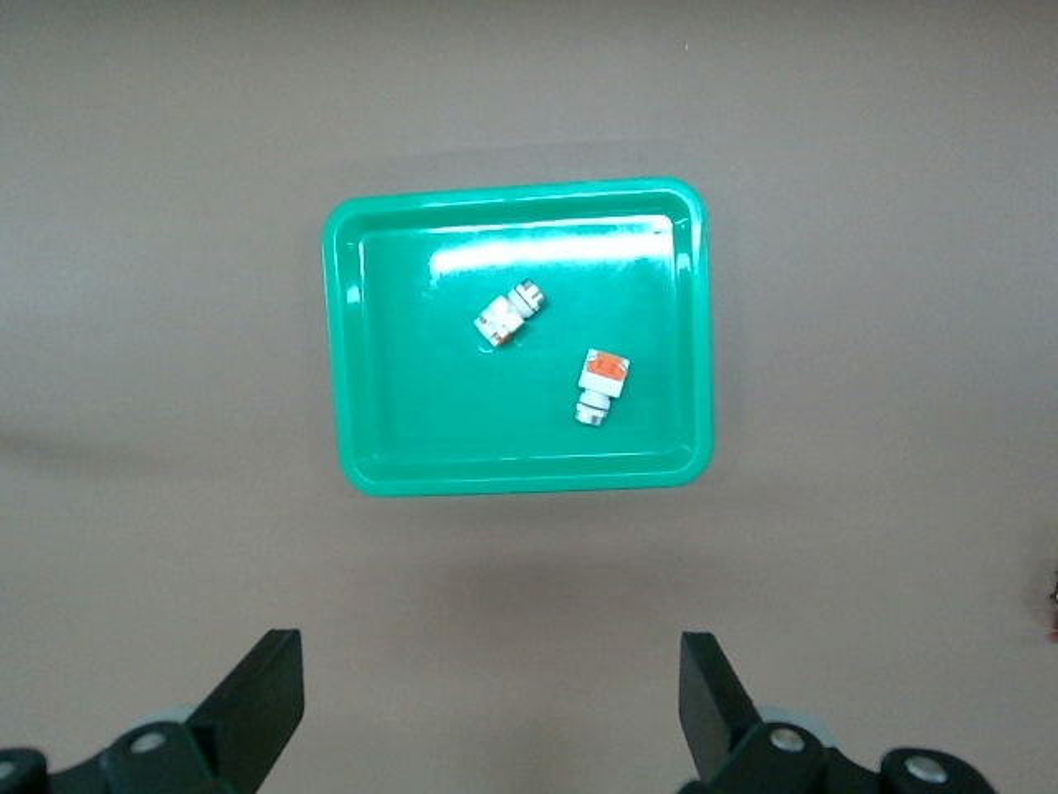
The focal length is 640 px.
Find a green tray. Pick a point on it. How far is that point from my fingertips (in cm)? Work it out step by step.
Where the fingertips would meet: pixel (493, 646), depth ≈ 16.4 cm
Green tray: pixel (442, 412), depth ≈ 59.4 cm
Forward = object depth - fingertip depth = 59.4 - 16.4 = 43.0 cm
Right of the fingertips ≈ -7.5 cm
Down from the fingertips ≈ -5.4 cm
Distance = √(forward² + right² + down²) = √(43.0² + (-7.5)² + (-5.4)²) = 44.0 cm
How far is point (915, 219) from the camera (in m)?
0.550
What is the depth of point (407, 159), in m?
0.575
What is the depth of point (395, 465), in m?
0.599
